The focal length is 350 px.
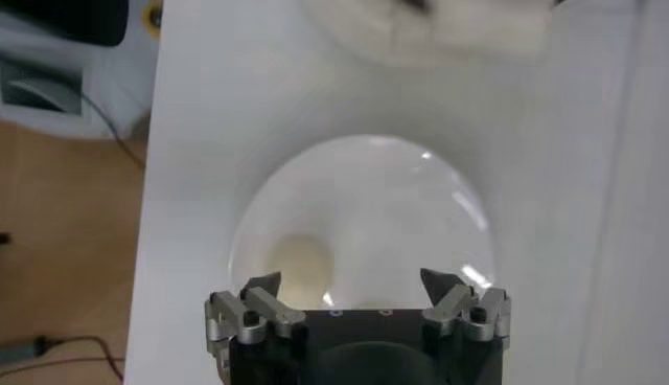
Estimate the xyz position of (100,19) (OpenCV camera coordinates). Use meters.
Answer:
(-0.550, -0.417, 0.792)

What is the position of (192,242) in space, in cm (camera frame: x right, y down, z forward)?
(-16.2, 4.8, 38.6)

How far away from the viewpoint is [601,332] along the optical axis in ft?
1.588

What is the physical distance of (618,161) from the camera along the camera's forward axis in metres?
0.471

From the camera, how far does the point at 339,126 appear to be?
0.406 meters

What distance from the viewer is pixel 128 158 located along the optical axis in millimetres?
1052

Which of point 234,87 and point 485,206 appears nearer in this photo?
point 234,87

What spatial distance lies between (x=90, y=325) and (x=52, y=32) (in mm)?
835

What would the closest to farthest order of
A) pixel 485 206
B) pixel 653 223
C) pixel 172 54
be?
pixel 172 54 < pixel 485 206 < pixel 653 223

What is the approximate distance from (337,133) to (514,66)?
0.249m

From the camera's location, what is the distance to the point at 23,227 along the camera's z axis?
3.344 feet

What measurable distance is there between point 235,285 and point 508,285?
1.143ft

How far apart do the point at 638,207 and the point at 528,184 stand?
0.177 metres

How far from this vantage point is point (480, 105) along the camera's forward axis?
17.09 inches

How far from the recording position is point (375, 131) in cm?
41.3

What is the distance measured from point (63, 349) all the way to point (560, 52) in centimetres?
145.2

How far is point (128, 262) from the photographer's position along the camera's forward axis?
1.073m

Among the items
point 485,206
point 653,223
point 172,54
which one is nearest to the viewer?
point 172,54

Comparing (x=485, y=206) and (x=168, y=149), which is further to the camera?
(x=485, y=206)

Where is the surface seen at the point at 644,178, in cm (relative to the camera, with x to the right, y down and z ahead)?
(43.2, -2.9, 47.9)

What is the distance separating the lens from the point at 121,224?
1064mm

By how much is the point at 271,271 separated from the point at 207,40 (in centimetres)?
26.6

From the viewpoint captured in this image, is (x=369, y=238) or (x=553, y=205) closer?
(x=369, y=238)
